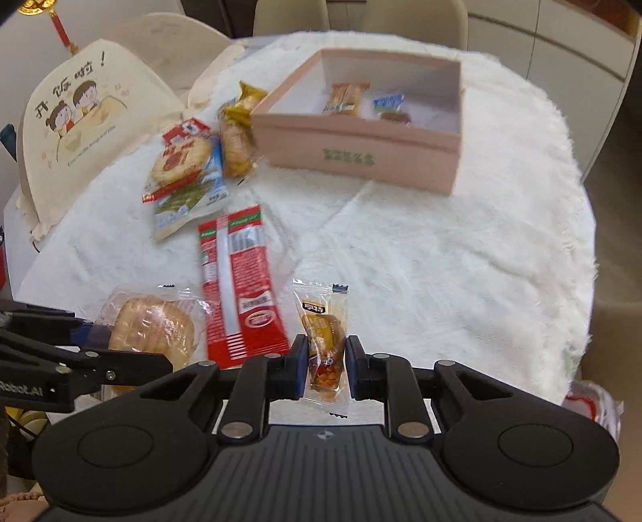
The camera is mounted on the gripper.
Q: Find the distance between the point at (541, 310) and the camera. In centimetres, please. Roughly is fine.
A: 20 centimetres
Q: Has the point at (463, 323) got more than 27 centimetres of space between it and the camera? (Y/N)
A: N
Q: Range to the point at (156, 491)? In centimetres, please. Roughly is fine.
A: 3 centimetres
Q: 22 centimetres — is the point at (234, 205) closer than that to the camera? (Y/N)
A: N
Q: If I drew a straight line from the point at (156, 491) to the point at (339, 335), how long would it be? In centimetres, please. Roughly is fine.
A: 10 centimetres
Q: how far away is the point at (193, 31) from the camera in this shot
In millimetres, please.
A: 554 millimetres
